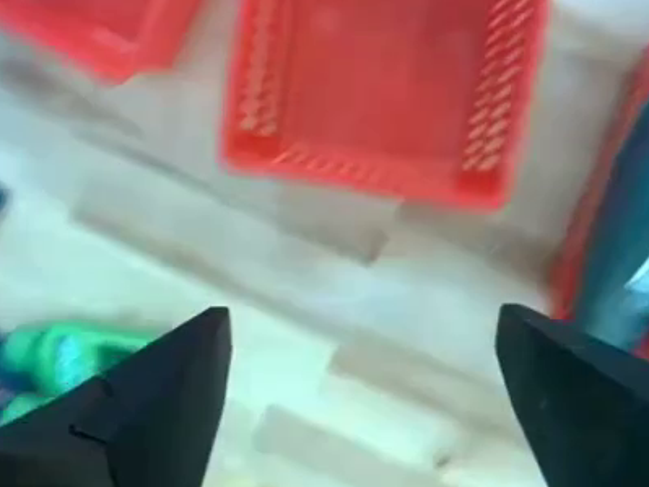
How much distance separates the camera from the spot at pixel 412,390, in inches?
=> Approximately 10.5 inches.
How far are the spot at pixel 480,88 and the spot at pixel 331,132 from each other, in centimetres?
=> Looks like 7.3 centimetres.
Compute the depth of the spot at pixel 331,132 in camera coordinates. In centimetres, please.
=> About 25.8 centimetres.
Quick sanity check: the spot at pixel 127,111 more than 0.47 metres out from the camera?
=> no
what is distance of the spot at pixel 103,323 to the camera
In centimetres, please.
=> Estimated at 28.1 centimetres.
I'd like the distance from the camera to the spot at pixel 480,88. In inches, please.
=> Around 9.8 inches.
